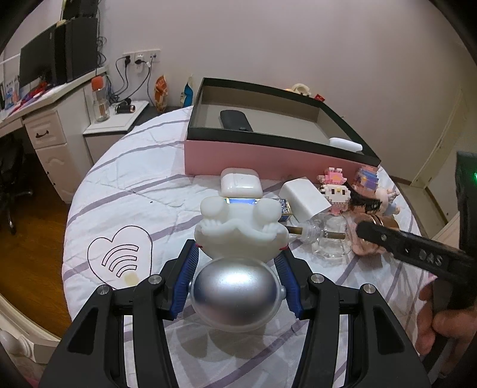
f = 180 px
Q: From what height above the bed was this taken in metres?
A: It's 0.141 m up.
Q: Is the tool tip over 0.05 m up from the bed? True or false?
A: False.
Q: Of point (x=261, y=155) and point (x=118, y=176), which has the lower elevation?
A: It's point (x=118, y=176).
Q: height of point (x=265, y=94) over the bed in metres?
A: It's 0.040 m up.
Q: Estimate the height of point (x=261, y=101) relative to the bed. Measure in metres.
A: It's 0.021 m up.
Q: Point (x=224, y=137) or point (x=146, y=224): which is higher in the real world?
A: It's point (x=224, y=137).
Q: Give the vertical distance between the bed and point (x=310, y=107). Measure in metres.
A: It's 0.036 m up.
